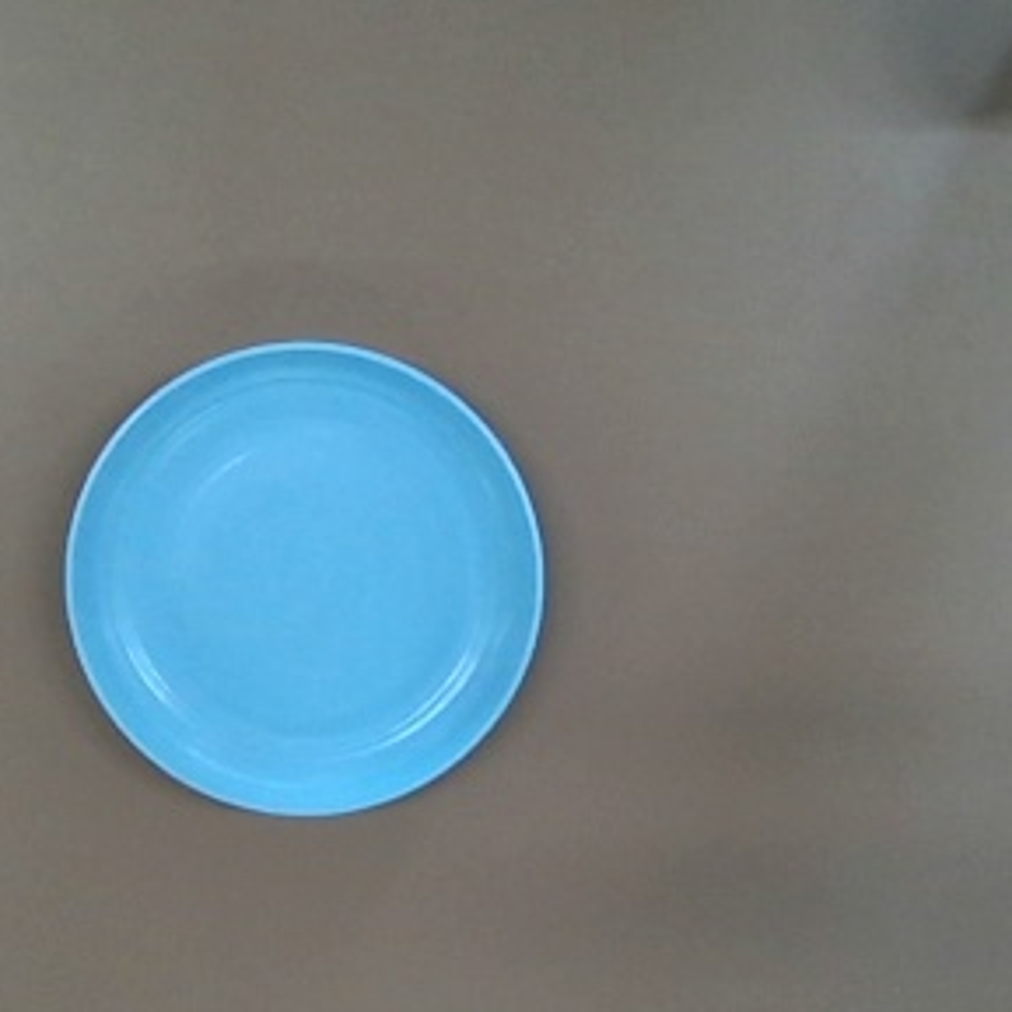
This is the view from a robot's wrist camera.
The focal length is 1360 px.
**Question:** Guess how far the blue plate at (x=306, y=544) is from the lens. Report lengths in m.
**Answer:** approx. 0.581 metres

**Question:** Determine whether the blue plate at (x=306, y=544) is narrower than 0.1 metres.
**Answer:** no

